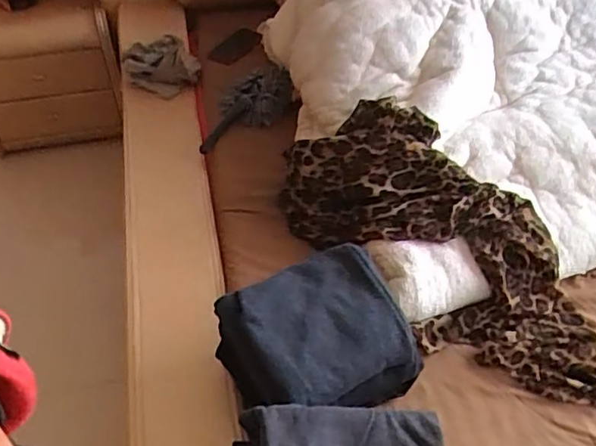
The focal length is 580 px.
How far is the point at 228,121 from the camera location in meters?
1.532

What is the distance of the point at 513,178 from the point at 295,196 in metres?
0.441

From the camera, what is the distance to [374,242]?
3.606ft

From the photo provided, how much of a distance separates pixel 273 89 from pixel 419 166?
0.512 metres

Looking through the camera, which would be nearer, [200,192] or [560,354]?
[560,354]

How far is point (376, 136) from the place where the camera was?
1.146 metres

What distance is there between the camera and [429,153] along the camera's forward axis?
3.712 ft

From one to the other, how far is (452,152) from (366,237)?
0.269 metres

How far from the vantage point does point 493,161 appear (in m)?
1.176

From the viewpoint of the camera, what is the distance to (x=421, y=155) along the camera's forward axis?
3.693 feet

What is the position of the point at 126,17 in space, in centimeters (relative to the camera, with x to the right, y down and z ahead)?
(-56.4, -67.4, 190.0)

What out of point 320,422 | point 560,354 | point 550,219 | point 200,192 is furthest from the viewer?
point 200,192

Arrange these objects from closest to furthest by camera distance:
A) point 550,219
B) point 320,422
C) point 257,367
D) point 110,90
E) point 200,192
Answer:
1. point 320,422
2. point 257,367
3. point 550,219
4. point 200,192
5. point 110,90

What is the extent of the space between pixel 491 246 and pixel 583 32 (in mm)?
625

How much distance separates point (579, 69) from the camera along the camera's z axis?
4.335ft

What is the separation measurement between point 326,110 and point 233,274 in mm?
413

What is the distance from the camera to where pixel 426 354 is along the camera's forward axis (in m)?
1.017

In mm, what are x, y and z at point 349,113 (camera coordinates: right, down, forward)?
(109, -231, 1230)

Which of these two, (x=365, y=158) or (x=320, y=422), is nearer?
(x=320, y=422)

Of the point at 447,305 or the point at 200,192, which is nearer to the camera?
the point at 447,305

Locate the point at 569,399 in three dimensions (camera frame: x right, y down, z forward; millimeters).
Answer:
(446, 290, 960)

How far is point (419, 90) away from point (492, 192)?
0.924 feet

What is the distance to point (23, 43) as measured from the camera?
182.3 cm
